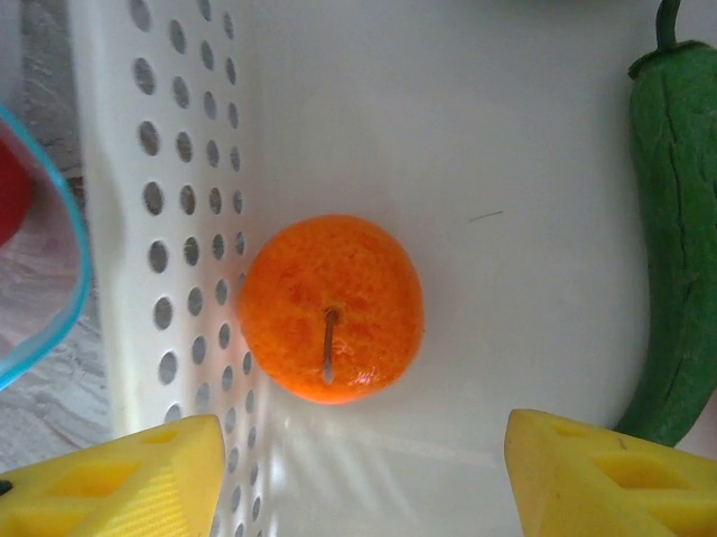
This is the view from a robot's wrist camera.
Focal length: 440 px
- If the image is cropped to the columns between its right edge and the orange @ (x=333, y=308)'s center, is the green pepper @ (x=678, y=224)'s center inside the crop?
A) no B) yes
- B)
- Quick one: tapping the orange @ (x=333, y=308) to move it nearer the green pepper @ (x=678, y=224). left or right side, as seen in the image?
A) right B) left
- B)
